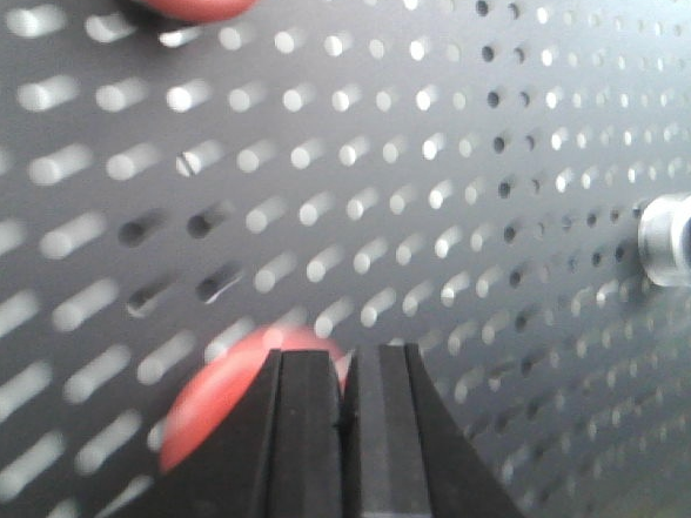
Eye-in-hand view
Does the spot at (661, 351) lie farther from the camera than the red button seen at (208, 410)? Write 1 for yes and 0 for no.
1

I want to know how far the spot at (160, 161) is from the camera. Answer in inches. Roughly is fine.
The depth is 6 inches.

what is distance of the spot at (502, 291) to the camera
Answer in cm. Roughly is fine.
It's 21 centimetres away.

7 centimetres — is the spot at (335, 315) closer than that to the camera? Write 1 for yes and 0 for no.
0

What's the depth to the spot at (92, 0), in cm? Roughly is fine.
I'd estimate 13 centimetres.

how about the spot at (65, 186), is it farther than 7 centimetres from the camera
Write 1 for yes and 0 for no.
1

